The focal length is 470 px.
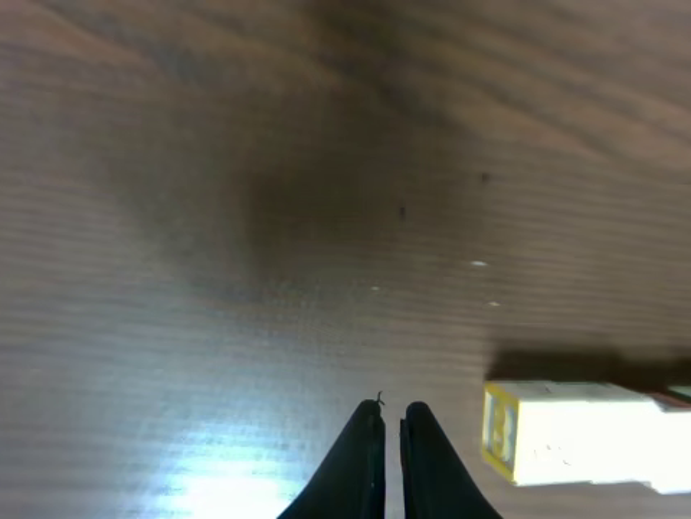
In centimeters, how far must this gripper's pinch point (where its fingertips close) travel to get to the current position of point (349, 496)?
3.7

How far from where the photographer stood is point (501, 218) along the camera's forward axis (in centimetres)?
19.0

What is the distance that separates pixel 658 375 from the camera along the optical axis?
0.668 feet

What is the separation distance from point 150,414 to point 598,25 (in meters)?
0.242

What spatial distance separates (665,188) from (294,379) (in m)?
0.189

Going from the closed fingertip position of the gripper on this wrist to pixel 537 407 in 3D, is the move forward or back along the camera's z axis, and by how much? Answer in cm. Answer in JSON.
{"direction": "forward", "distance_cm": 6.5}

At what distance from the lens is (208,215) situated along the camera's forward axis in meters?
0.171

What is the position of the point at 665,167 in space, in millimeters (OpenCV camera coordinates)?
(151, -43, 205)

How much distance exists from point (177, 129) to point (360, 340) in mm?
101

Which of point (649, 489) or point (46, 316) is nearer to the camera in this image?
point (46, 316)

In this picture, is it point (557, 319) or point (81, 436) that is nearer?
point (81, 436)

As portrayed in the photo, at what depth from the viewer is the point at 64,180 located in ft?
0.538

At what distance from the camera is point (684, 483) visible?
6.74 inches

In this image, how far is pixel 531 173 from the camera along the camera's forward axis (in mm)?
193

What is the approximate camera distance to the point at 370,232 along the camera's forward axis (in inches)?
7.13

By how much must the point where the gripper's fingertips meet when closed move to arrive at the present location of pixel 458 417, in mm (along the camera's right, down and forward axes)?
(37, 30, 92)

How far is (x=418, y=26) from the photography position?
184 millimetres

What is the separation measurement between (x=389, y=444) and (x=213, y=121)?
138mm

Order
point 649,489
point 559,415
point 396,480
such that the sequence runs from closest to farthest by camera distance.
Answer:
point 559,415, point 396,480, point 649,489

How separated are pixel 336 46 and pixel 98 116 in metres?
0.087

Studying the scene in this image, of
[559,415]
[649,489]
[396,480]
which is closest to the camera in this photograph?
[559,415]

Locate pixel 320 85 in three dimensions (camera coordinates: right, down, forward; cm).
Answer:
(-0.9, -6.5, 17.8)

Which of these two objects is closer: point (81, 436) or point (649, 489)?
point (81, 436)

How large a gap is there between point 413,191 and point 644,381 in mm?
140

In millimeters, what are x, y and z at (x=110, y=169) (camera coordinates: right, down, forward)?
(-79, -30, 166)

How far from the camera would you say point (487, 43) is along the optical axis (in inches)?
7.46

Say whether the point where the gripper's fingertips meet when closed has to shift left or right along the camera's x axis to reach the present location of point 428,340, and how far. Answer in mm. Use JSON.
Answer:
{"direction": "right", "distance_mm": 24}
